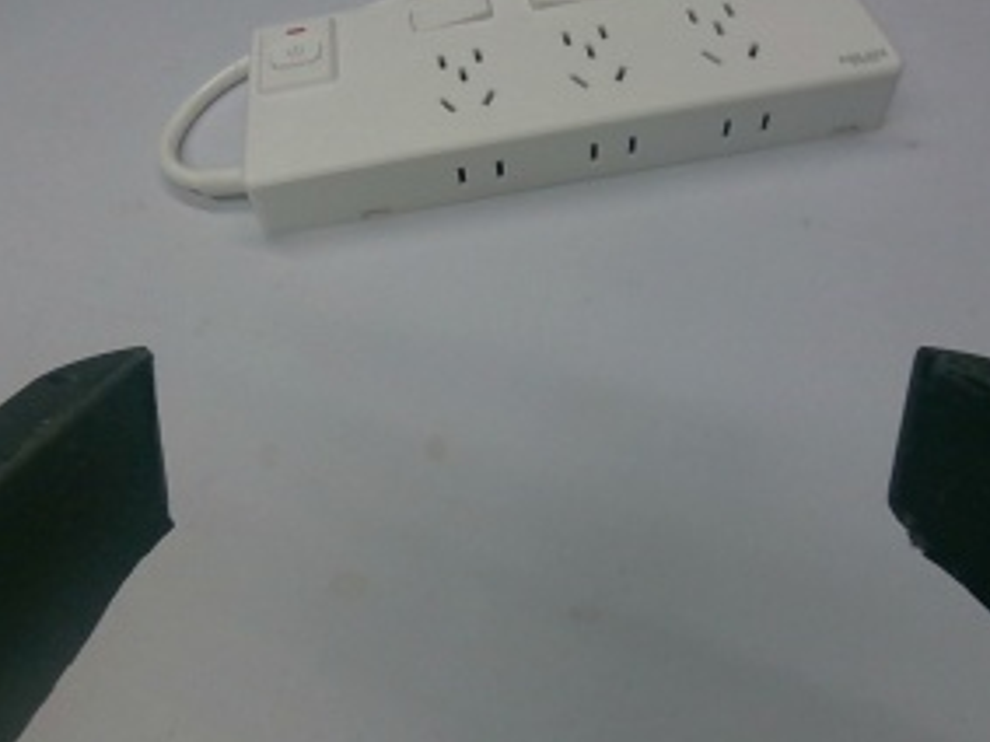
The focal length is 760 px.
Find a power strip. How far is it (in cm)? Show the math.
Position in the image: (571, 71)
Edges: (168, 122), (853, 0)
Apparent size = sqrt((853 - 168)^2 + (122 - 0)^2) = 696 px
True size ≈ 25.2 cm
Distance from the camera = focal length * true size / apparent size = 760 * 25.2 / 696 = 27.5 cm
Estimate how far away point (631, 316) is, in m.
0.224
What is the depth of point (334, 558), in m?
0.194
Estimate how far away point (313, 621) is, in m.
0.186
